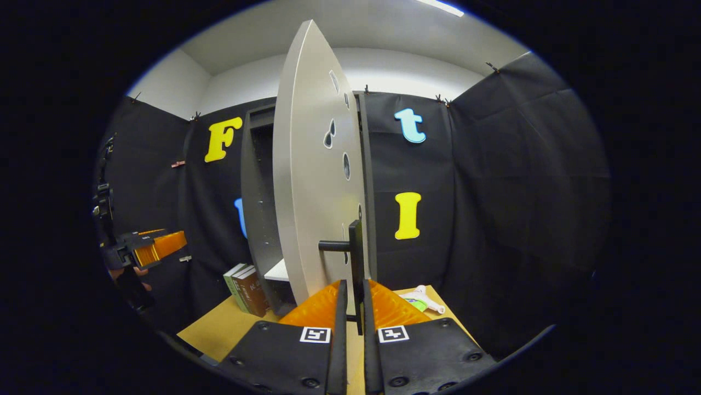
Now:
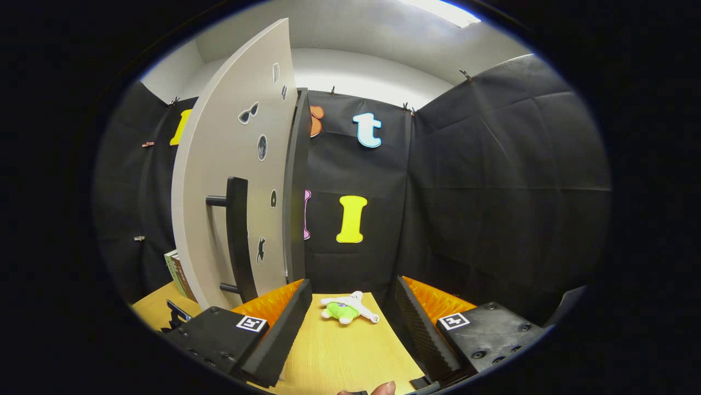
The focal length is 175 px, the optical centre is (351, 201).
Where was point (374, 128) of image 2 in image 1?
[417, 123]
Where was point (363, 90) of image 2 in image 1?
[395, 85]
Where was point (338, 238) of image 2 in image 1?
[397, 235]
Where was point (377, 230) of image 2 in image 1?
[432, 223]
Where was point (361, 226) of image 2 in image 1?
[417, 222]
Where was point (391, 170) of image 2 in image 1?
[439, 163]
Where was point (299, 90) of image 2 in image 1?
[355, 94]
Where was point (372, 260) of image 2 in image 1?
[429, 253]
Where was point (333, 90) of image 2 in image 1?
[366, 88]
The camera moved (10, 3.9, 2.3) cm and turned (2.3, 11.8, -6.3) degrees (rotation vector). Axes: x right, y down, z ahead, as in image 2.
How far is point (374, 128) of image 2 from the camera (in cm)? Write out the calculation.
Match in image 1: (417, 123)
Lens distortion: too large to triangulate
Depth by eye ≈ 91.9 cm
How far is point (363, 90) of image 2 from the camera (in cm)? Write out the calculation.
Match in image 1: (395, 85)
Lens distortion: too large to triangulate
Depth by eye ≈ 90.8 cm
